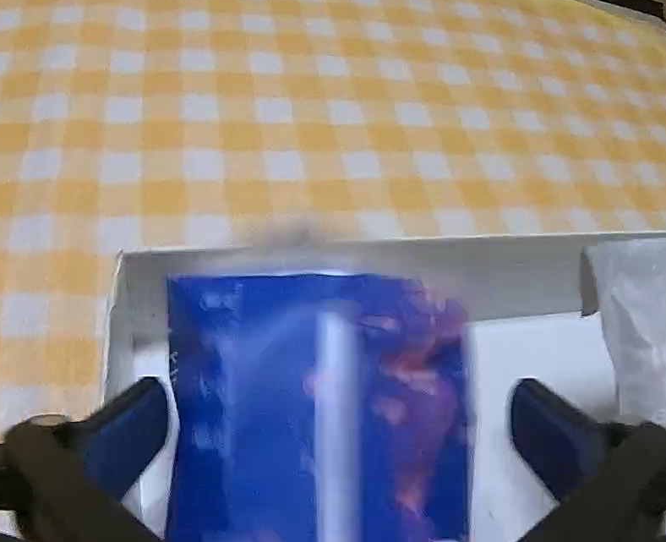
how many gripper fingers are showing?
two
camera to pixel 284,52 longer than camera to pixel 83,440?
yep
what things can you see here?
a blue packet and some whitish plastic in a white box, on a checkered tablecloth, with gripper fingers at the edges.
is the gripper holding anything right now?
nothing, it looks open
